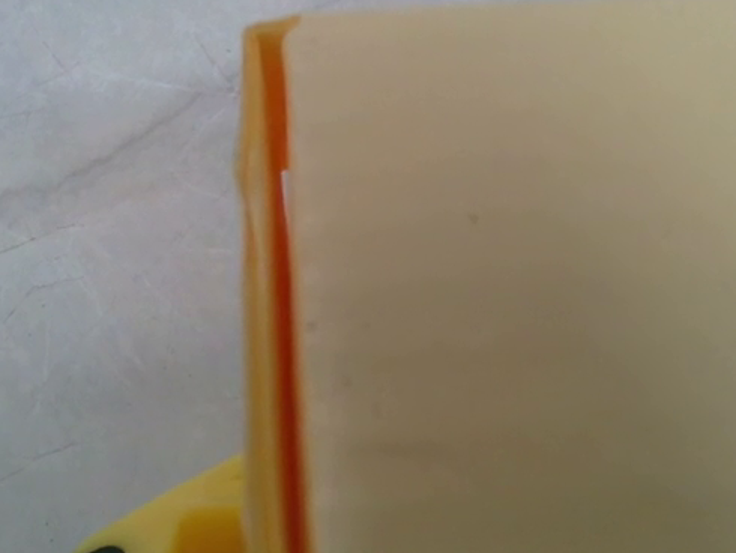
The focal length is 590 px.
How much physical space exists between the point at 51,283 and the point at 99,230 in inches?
0.71

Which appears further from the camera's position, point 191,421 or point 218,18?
point 218,18

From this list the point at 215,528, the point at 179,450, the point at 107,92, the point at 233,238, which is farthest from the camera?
the point at 107,92

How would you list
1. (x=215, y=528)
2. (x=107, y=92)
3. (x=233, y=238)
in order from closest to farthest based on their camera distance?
(x=215, y=528), (x=233, y=238), (x=107, y=92)

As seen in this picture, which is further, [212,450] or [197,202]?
[197,202]

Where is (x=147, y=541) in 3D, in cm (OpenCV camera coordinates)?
(-2.4, 2.9, 6.2)

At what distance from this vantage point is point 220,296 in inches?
5.60

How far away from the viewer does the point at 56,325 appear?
0.138m

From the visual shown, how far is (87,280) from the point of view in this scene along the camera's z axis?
143mm

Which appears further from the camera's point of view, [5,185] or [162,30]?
[162,30]

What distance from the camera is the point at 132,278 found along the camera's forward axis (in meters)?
0.143

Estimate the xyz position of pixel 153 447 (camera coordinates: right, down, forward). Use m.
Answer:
(-0.047, 0.038, 0.127)

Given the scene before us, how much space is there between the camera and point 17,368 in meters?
0.133

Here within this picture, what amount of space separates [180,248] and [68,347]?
0.036 meters

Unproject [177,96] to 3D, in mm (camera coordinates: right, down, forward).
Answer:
(-56, -53, 168)

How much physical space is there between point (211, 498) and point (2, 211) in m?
0.121

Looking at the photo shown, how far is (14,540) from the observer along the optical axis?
0.118 metres

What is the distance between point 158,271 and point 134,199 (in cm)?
2.4

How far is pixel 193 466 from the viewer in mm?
126

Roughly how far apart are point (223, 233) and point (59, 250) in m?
0.043

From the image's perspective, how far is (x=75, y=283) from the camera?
0.143 metres

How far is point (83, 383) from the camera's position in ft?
0.433
